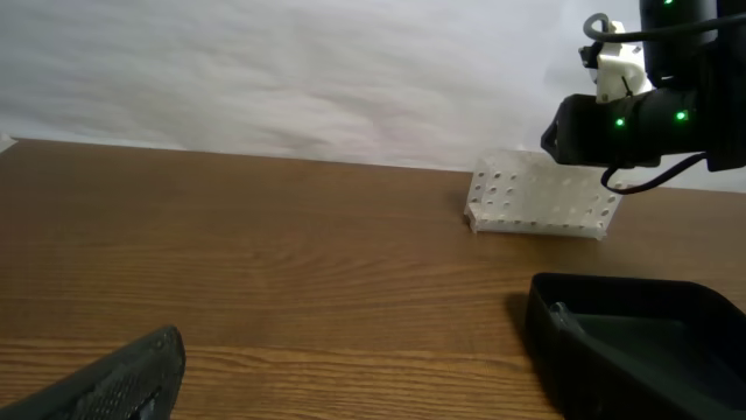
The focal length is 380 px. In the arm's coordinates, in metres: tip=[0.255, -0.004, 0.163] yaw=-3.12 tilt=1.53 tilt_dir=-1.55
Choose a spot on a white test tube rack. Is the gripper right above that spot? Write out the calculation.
White test tube rack: pixel (542, 204)
Going straight down, the gripper lands: below the image
Offset right in the image ≈ 0.222 m
Offset up in the image ≈ 0.354 m
Image right, in the arm's axes = (cos(yaw), sin(yaw)) = (cos(-3.12), sin(-3.12)) = (-1.000, -0.022)
Image up, in the arm's axes = (-sin(yaw), cos(yaw)) = (0.022, -1.000)
Move = offset right · image right + offset up · image up = 0.222 · (-1.000, -0.022) + 0.354 · (0.022, -1.000) = (-0.214, -0.359) m
New position = tip + move = (0.255, -0.004) + (-0.214, -0.359) = (0.041, -0.363) m
Length of the move = √((-0.214)² + (-0.359)²) = 0.418 m
Lined up (within 0.02 m)? 0.418 ≥ 0.02, so no
